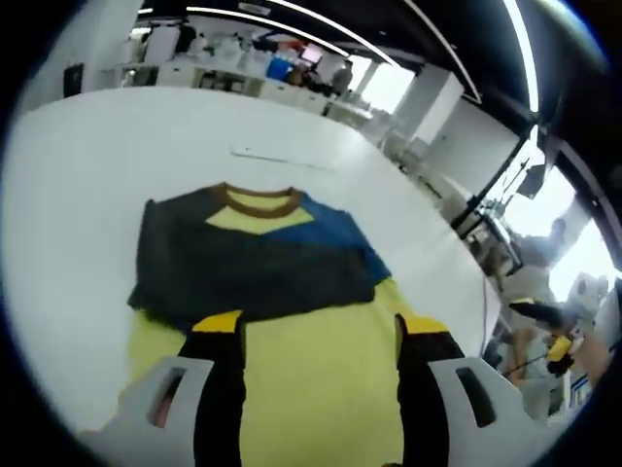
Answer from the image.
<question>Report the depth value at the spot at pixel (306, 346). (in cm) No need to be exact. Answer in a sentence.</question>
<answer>It's about 19 cm away.</answer>
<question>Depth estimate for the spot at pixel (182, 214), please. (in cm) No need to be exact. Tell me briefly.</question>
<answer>22 cm or so.</answer>
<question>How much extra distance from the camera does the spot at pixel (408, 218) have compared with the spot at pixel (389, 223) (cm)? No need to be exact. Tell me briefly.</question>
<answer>Around 8 cm, I think.</answer>
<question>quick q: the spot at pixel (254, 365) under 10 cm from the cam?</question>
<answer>No.</answer>
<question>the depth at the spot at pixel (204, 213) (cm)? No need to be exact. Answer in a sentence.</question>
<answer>The spot at pixel (204, 213) sits about 24 cm away.</answer>
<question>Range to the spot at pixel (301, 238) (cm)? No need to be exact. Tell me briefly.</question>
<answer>Close to 29 cm.</answer>
